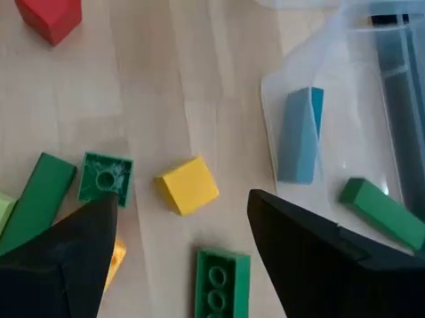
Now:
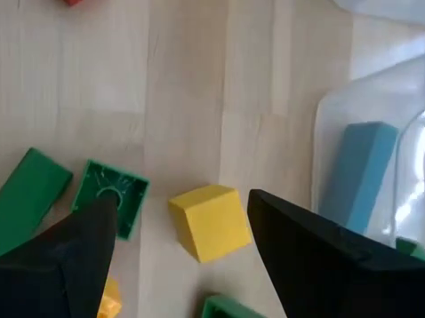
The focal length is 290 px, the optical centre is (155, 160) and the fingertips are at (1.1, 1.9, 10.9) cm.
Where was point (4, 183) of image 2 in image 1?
[27, 181]
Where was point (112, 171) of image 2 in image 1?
[104, 158]
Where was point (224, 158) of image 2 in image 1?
[192, 136]
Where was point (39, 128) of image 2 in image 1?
[46, 138]
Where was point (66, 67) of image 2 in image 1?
[58, 90]
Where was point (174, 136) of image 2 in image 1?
[149, 126]
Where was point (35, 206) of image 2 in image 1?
[52, 195]
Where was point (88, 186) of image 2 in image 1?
[88, 173]
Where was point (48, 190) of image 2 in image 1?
[59, 182]
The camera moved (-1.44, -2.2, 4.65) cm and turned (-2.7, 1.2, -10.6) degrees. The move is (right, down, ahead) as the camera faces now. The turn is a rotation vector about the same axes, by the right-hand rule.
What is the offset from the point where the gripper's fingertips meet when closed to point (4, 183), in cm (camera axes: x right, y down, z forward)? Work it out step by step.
In image 1: (27, 181)
Lens distortion: small
Without the rotation = (27, 181) rotated by (2.7, -1.2, 10.6) degrees = (19, 143)
Parallax in y = 143 - 183 = -40 px
Pixels from centre = 143 - 160 = -17 px
Depth = (focal length * move down - pixels from centre * move ahead) / parallax = (290 * (-2.2) - (-17) * 4.65) / (-40) = (-638 - (-79.05)) / (-40) = -558.95 / (-40) = 14.0 cm
Right of the camera = (x - centre x) * depth / focal length = (4 - 155) * 14.0 / 290 = -7.3 cm
Down from the camera = (y - centre y) * depth / focal length = (183 - 160) * 14.0 / 290 = 1.1 cm
From the fingertips = (right, down, depth) - fingertips = (-7.3, 1.1, 14.0) - (1.1, 1.9, 10.9) = (-8.4, -0.8, 3.1) cm
Between the fingers? no
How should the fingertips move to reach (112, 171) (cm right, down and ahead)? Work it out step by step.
In image 1: (104, 158)
Lens distortion: small
Without the rotation = (104, 158) rotated by (2.7, -1.2, 10.6) degrees = (100, 134)
Parallax in y = 134 - 171 = -37 px
Pixels from centre = 134 - 160 = -26 px
Depth = (focal length * move down - pixels from centre * move ahead) / parallax = (290 * (-2.2) - (-26) * 4.65) / (-37) = (-638 - (-120.9)) / (-37) = -517.1 / (-37) = 14.0 cm
Right of the camera = (x - centre x) * depth / focal length = (112 - 155) * 14.0 / 290 = -2.1 cm
Down from the camera = (y - centre y) * depth / focal length = (171 - 160) * 14.0 / 290 = 0.5 cm
From the fingertips = (right, down, depth) - fingertips = (-2.1, 0.5, 14.0) - (1.1, 1.9, 10.9) = (-3.2, -1.4, 3.1) cm
Between the fingers? no
